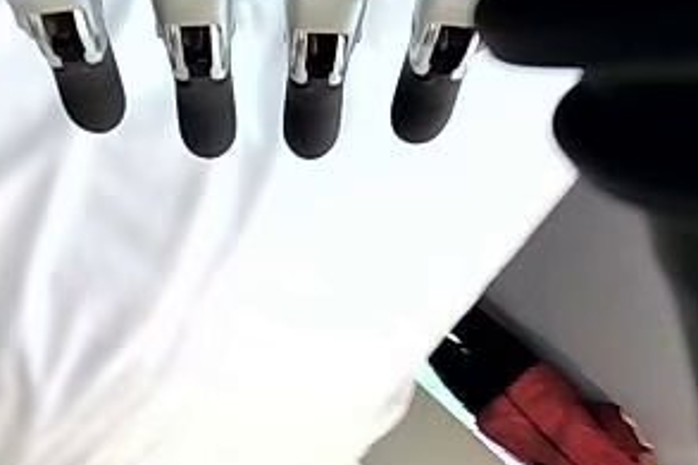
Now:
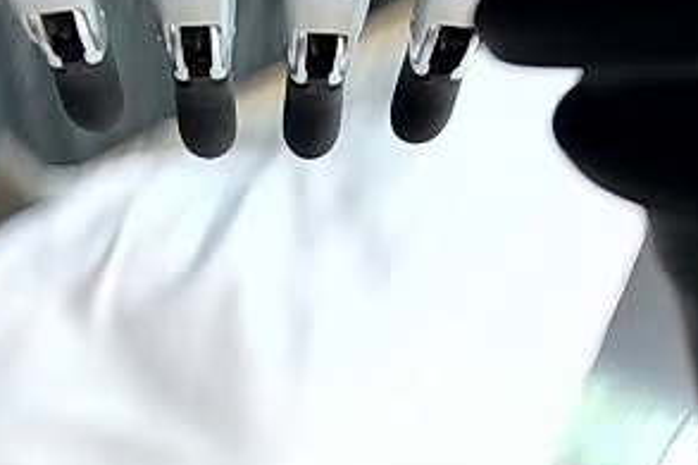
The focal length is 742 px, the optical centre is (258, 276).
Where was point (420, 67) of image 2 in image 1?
on the gripper
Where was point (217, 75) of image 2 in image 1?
on the gripper
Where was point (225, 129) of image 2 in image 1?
on the gripper
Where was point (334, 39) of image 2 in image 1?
on the gripper
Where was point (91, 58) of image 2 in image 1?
on the gripper
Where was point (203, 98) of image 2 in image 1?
on the gripper
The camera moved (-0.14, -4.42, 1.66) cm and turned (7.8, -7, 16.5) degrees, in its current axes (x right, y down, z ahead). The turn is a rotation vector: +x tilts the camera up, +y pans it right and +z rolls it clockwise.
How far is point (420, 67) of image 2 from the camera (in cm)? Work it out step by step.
Same point in image 1: it moves with the camera, so can't triangulate
Depth by eye: about 14.3 cm
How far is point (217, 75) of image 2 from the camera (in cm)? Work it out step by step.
Same point in image 1: it moves with the camera, so can't triangulate
Depth by eye: about 15.6 cm
